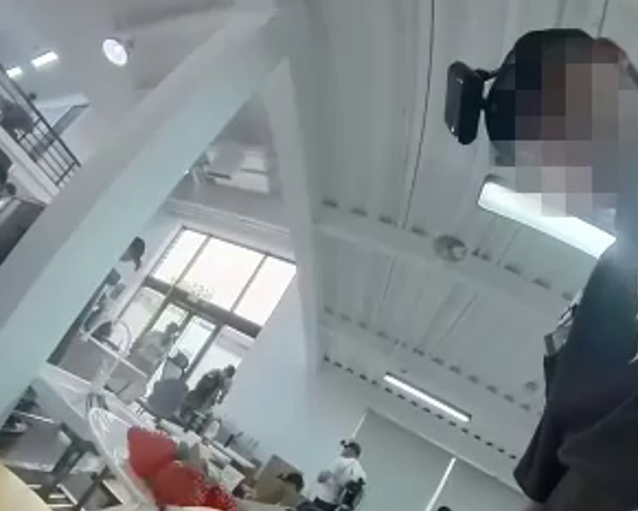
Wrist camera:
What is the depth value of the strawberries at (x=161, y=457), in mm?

Estimated at 148 mm.

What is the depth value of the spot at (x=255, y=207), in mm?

Estimated at 5566 mm.

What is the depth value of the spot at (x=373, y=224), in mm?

Estimated at 2709 mm.

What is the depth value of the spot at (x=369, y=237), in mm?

Estimated at 2651 mm.

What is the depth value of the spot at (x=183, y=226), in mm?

Estimated at 5484 mm.

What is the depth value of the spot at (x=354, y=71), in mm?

Estimated at 1869 mm.

